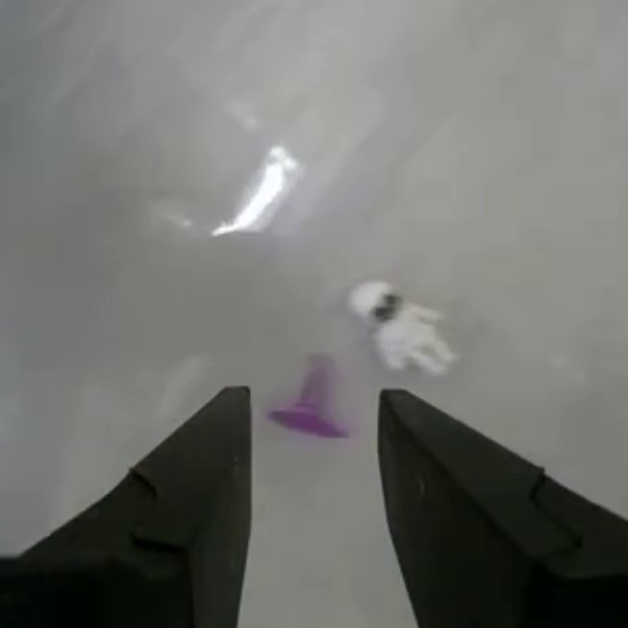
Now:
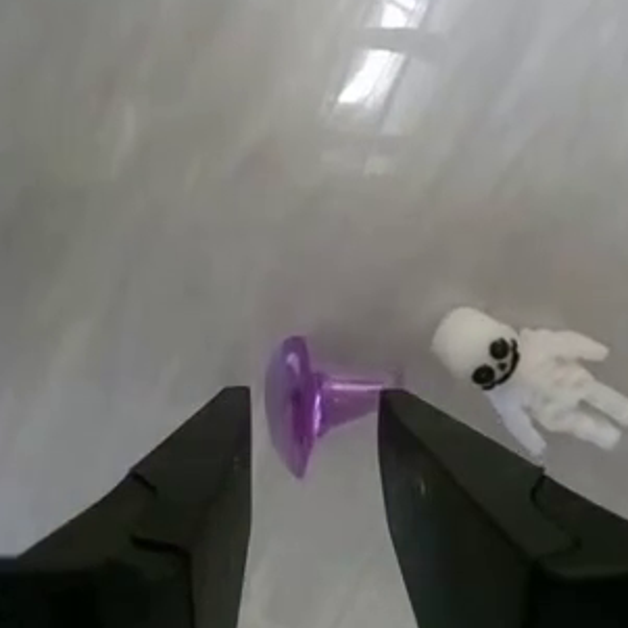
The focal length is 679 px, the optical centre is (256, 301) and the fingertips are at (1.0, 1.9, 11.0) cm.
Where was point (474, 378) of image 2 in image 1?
[373, 314]
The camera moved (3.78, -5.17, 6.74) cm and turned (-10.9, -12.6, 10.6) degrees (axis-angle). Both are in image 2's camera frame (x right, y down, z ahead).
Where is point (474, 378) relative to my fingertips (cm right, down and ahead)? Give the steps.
Match in image 1: (373, 314)
Lens distortion: small
Without the rotation = (373, 314) rotated by (10.9, 12.6, -10.6) degrees = (527, 142)
Disparity in y = 142 - 378 = -236 px
Pixels from centre = 142 - 301 = -159 px
Depth = (focal length × move down - pixels from centre × move ahead) / disparity = (679 × (-5.17) - (-159) × 6.74) / (-236) = (-3510.43 - (-1071.66)) / (-236) = -2438.77 / (-236) = 10.3 cm
Right of the camera = (x - centre x) × depth / focal length = (474 - 256) × 10.3 / 679 = 3.3 cm
Down from the camera = (y - centre y) × depth / focal length = (378 - 301) × 10.3 / 679 = 1.2 cm
From the fingertips = (right, down, depth) - fingertips = (3.3, 1.2, 10.3) - (1.0, 1.9, 11.0) = (2.3, -0.7, -0.7) cm
If I closed now, would that point be between the fingertips? maybe
